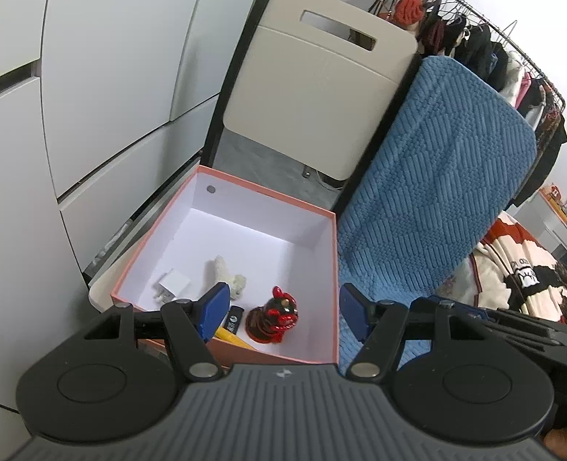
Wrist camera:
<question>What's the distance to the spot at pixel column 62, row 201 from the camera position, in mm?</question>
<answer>Approx. 353 mm</answer>
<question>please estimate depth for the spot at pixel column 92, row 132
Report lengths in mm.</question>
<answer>Approx. 356 mm</answer>
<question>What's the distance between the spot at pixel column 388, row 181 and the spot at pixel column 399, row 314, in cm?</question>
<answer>Approx. 48.9 cm</answer>
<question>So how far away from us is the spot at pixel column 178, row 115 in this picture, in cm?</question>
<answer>Approx. 63.4 cm</answer>
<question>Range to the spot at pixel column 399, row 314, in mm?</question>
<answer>Approx. 91 mm</answer>
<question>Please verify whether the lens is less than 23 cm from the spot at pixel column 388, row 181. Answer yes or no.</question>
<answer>No</answer>
